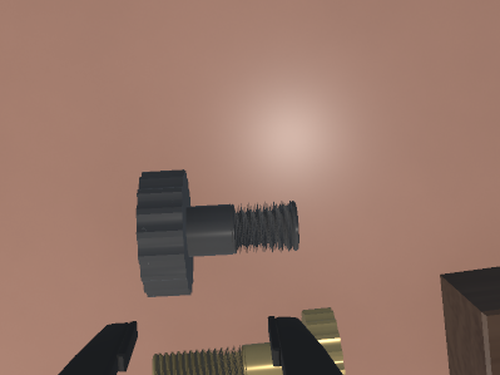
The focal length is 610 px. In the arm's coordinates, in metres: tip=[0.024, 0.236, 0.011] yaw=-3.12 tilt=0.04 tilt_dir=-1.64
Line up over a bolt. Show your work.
Bolt: at (198, 231)
Going straight down, the gripper lands at: (210, 252)
Error right in the image ~ -0.004 m
Error up in the image ~ 0.009 m
Image right, in the arm's axes = (cos(yaw), sin(yaw)) = (cos(-3.12), sin(-3.12)) = (-1.000, -0.022)
Image up, in the arm's axes = (-sin(yaw), cos(yaw)) = (0.022, -1.000)
Move = error right * image right + error up * image up = -0.004 * (-1.000, -0.022) + 0.009 * (0.022, -1.000) = (0.004, -0.009) m
New position = tip + move = (0.024, 0.236) + (0.004, -0.009) = (0.028, 0.227) m
Distance to move = sqrt(0.004**2 + (-0.009)**2) = 0.010 m
Lined up before moving (within 0.02 m)? 0.010 < 0.02, so yes
